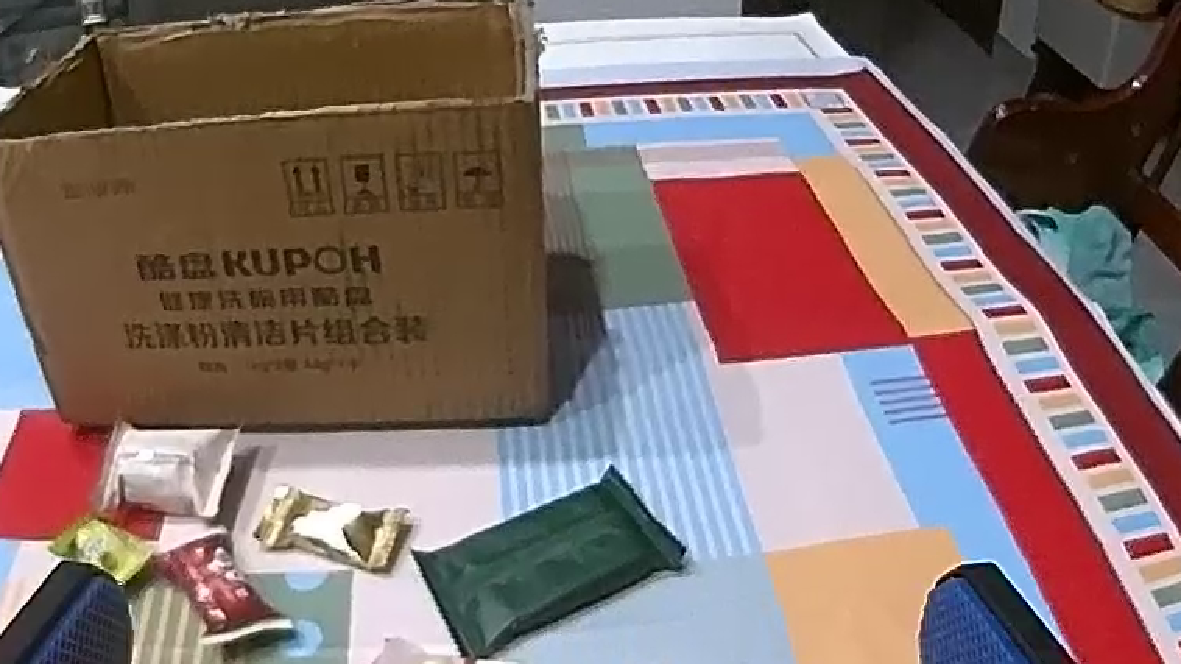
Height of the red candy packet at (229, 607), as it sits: 2.0 cm.
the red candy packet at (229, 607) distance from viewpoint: 32.4 cm.
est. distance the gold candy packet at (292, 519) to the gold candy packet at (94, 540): 8.4 cm.
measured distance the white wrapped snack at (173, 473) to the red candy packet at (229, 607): 7.4 cm.
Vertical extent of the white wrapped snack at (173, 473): 2.7 cm.
